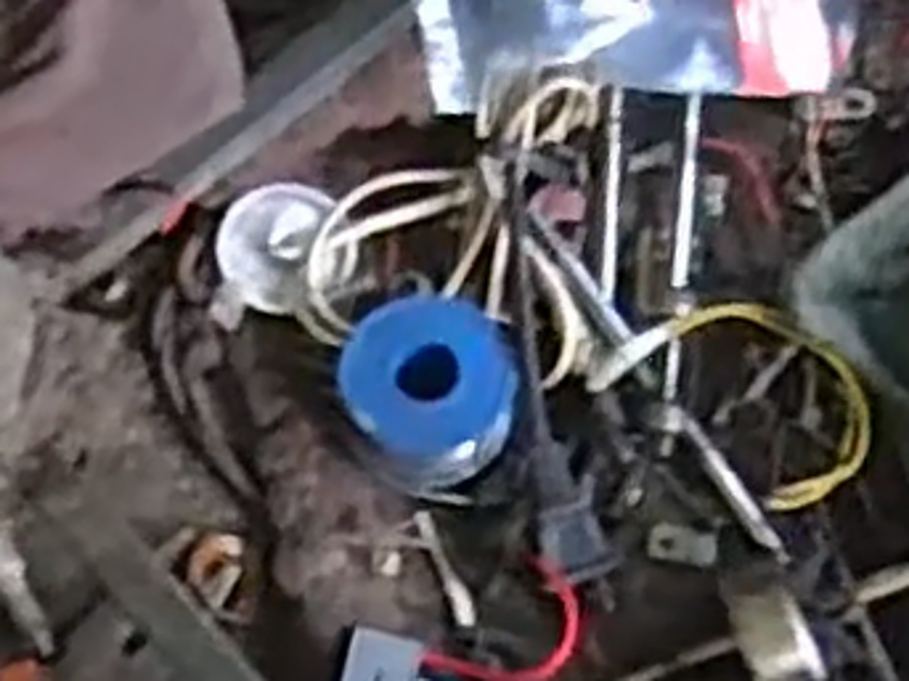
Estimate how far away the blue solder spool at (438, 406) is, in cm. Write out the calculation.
Opposite edges: (426, 293), (426, 493)
True size ≈ 6.4 cm
Size in the image = 493 - 293 = 200 px
Focal length ≈ 1760 px
Depth = focal length · true size / size in the image = 1760 · 6.4 / 200 = 56.3 cm
